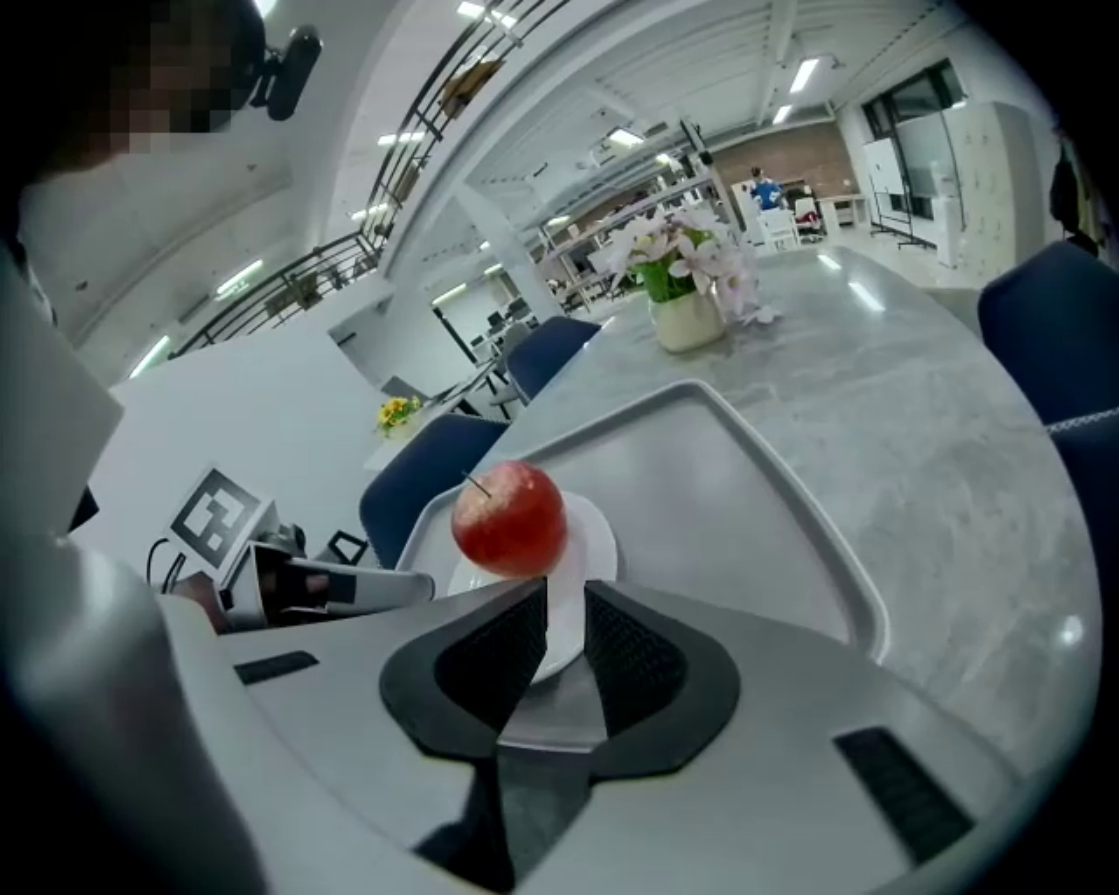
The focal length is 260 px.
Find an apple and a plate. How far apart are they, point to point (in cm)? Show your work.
Apple: at (507, 520), depth ≈ 14.8 cm
Plate: at (588, 558), depth ≈ 16.5 cm
Difference across the image ≈ 5.7 cm
Depth difference = 16.5 - 14.8 = 1.7 cm
Total distance = √(difference across the image² + depth difference²) = √(5.7² + 1.7²) = 5.9 cm
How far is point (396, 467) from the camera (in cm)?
45.3
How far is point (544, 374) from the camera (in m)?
0.642
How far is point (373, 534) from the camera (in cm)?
38.8
